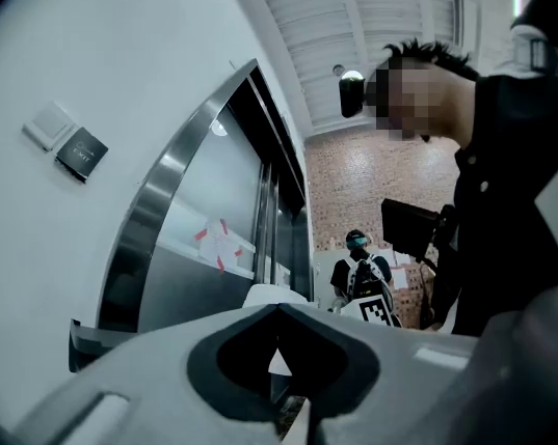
What's the depth to the spot at pixel (413, 278)? 1.8 m
What's the camera's distance to the spot at pixel (310, 110)? 4.2 m
Distance from camera: which is greater, the spot at pixel (350, 309) or the spot at pixel (288, 117)? the spot at pixel (288, 117)
Along the viewing direction, how far away is the spot at pixel (161, 142)? 0.4 m
